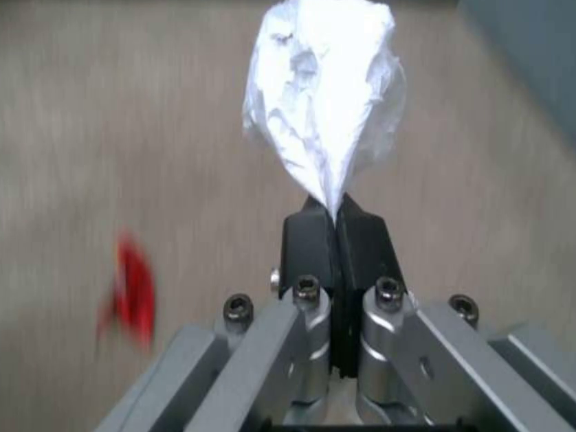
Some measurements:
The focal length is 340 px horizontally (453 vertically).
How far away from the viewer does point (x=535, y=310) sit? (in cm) 29.2 cm
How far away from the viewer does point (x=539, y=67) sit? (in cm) 45.4 cm
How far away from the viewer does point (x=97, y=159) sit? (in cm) 42.8 cm
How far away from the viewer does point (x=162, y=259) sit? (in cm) 32.9 cm
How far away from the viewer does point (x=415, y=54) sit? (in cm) 62.7 cm
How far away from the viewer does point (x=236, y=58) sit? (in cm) 60.9 cm
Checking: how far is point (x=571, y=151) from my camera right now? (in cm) 40.6 cm
